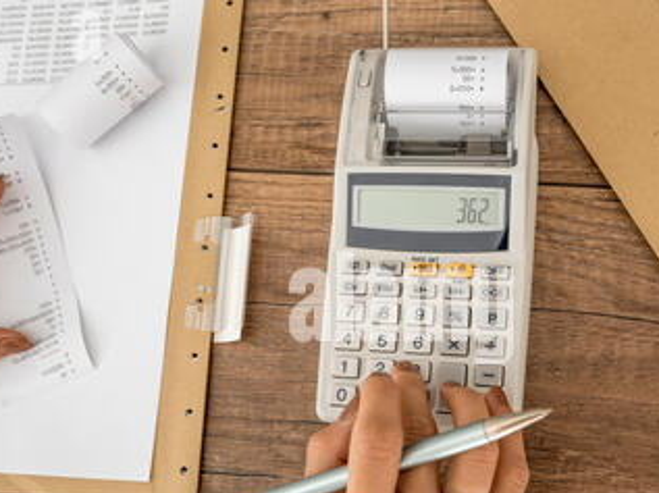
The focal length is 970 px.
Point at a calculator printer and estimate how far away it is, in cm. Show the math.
Location: (433, 223)
Edges: (441, 427), (458, 48)
Apparent size = √((458 − 441)² + (427 − 48)²) = 379 px
True size ≈ 18.3 cm
Distance from the camera = focal length × true size / apparent size = 970 × 18.3 / 379 = 46.8 cm
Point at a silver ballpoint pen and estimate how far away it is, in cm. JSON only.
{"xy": [406, 460], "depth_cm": 42.1}
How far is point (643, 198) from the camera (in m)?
0.50
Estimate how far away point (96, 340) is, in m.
0.54
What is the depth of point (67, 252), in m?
0.55
